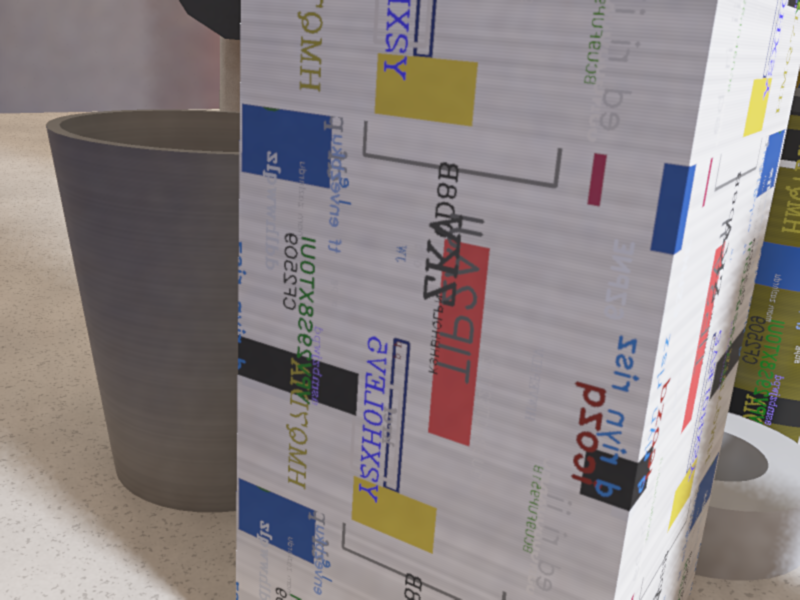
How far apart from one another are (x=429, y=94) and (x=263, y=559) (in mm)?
94

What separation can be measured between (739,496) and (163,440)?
0.462 feet

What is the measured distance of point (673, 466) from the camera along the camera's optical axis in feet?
0.460

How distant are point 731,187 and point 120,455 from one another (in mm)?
164

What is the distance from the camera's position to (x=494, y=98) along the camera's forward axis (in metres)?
0.115

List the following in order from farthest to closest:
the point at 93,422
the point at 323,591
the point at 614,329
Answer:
1. the point at 93,422
2. the point at 323,591
3. the point at 614,329

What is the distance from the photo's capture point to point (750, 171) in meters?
0.140

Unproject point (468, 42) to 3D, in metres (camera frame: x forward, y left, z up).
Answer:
(0.115, -0.009, 0.035)

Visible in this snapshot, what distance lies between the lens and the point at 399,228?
0.420ft

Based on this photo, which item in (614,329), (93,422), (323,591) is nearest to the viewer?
(614,329)

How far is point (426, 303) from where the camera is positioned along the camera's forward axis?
128 millimetres

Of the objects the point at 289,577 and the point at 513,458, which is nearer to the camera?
the point at 513,458

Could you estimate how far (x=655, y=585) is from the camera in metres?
0.151

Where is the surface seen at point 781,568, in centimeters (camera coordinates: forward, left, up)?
(20.6, -9.3, -6.5)

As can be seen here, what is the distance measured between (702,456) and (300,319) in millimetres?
84

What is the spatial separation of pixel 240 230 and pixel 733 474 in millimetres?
165

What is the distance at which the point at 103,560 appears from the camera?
0.195 metres

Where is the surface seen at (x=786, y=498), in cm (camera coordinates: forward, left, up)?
(20.5, -9.4, -4.8)

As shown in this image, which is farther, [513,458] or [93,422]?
[93,422]

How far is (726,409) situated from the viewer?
18.0 cm

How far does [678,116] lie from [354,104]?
0.157 ft

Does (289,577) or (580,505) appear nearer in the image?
(580,505)

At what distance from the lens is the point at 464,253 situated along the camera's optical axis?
123 mm
